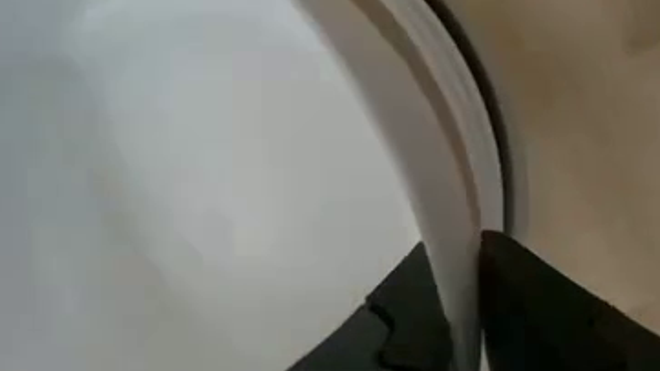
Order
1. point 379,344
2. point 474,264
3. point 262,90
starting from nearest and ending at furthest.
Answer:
point 379,344 < point 474,264 < point 262,90

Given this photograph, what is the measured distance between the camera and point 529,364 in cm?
7.0

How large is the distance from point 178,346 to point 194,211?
1.44 inches

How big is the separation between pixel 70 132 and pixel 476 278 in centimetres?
11.9

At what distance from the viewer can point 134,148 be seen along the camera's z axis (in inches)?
6.48

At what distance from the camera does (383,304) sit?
7.5cm

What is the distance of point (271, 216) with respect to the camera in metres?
0.158

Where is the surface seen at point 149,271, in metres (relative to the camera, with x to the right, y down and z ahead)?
(-0.048, 0.023, 0.171)

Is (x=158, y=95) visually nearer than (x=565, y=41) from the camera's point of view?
Yes

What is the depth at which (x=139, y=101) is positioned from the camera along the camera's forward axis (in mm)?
160

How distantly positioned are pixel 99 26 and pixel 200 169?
1.70 inches

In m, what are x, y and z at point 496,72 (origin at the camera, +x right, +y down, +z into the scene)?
(0.068, -0.046, 0.234)

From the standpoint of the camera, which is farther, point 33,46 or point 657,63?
point 657,63

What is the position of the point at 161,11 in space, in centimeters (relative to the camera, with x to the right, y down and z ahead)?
(-4.0, -4.2, 14.9)

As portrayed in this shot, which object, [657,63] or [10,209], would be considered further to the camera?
[657,63]

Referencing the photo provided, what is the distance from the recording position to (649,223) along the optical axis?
231 millimetres

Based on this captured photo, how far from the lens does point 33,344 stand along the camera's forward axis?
168 mm

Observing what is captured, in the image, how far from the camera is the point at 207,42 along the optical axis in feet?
0.489

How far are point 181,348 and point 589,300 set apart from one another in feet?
0.402

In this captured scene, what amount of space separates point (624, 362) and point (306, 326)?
110mm

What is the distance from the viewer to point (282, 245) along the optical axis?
15.9 cm

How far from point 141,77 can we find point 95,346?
72 millimetres

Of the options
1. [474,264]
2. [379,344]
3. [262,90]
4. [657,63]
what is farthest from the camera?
[657,63]
